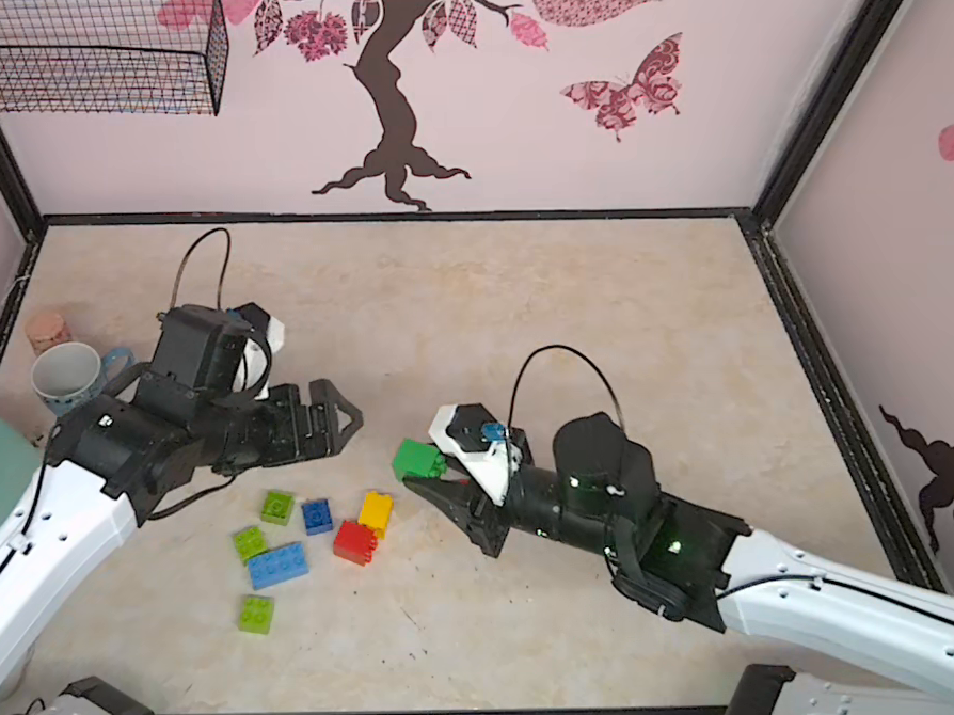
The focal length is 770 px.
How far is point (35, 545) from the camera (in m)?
0.467
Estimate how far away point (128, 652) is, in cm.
83.3
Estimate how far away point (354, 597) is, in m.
0.862
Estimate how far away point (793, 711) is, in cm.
63.5
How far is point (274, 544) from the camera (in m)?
0.896
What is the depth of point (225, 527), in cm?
91.7
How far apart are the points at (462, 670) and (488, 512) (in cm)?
26.7
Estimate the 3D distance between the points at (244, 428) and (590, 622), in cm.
47.5
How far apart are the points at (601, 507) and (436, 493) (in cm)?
15.0
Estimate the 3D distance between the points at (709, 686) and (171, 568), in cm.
59.8
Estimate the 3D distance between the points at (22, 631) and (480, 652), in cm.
52.6
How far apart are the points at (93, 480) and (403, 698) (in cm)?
47.5
